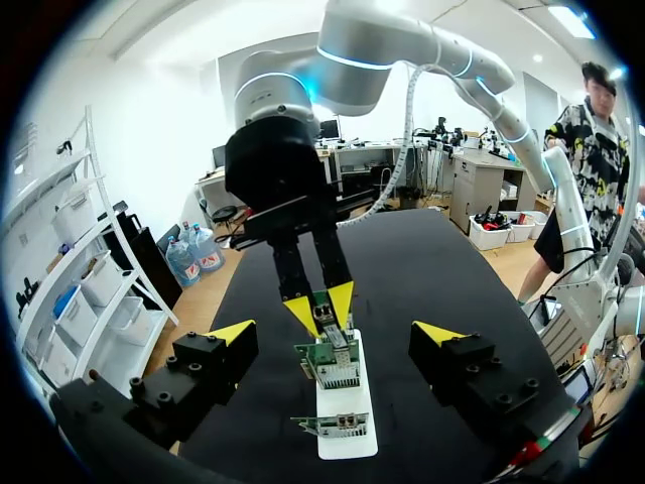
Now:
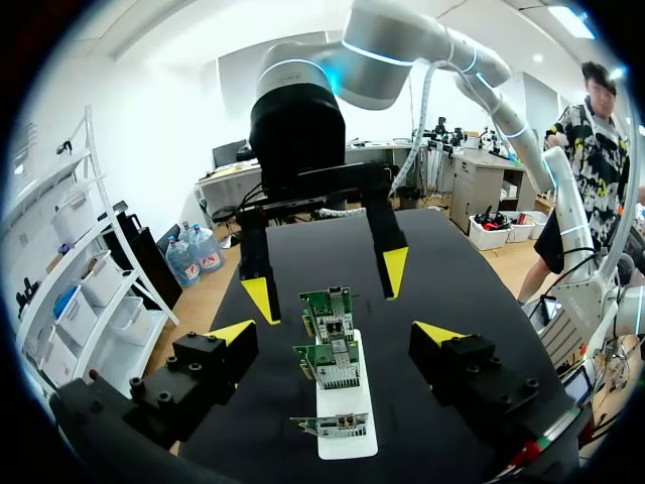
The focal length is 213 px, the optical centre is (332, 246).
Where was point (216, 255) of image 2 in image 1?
[216, 255]
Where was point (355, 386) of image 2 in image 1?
[355, 386]
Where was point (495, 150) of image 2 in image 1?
[495, 150]
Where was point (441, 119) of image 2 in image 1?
[441, 119]
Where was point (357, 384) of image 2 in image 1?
[357, 384]
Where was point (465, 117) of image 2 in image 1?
[464, 117]
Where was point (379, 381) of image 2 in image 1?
[379, 381]
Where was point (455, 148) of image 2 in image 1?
[455, 148]
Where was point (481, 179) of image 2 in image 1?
[481, 180]
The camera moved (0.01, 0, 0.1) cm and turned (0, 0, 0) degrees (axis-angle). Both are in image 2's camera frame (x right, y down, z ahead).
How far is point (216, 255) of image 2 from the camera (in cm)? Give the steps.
Match in image 1: (216, 255)
Lens distortion: too large to triangulate
Depth by eye ≈ 184.5 cm
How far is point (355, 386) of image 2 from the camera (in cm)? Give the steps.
Match in image 1: (355, 386)
Lens distortion: too large to triangulate
Depth by eye ≈ 26.7 cm
